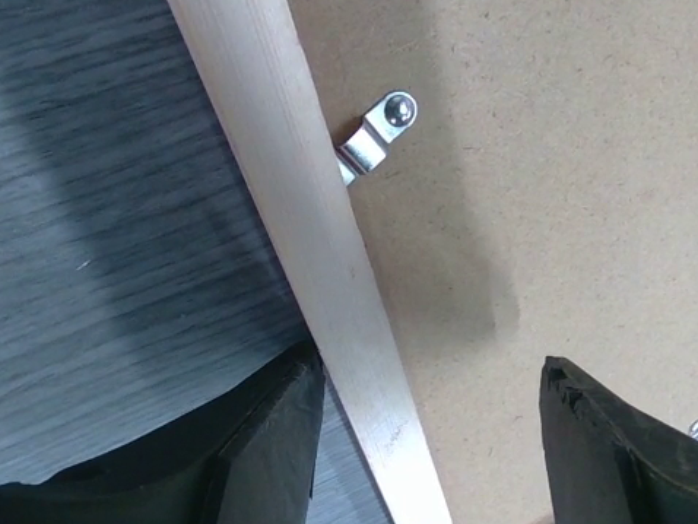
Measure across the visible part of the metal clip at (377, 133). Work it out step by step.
Physical span ≈ 2.1 cm
Opposite edges: (342, 174), (410, 95)
Span in pixels = √((410 − 342)² + (174 − 95)²) = 104 px
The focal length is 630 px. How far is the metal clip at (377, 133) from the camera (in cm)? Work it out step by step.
Distance from the camera = focal length × physical span / span in pixels = 630 × 2.1 / 104 = 12.7 cm
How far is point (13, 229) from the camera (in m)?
0.107
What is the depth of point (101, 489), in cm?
6.5
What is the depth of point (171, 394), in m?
0.141
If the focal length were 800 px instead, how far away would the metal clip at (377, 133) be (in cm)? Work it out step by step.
Distance from the camera = focal length × physical span / span in pixels = 800 × 2.1 / 104 = 16.2 cm
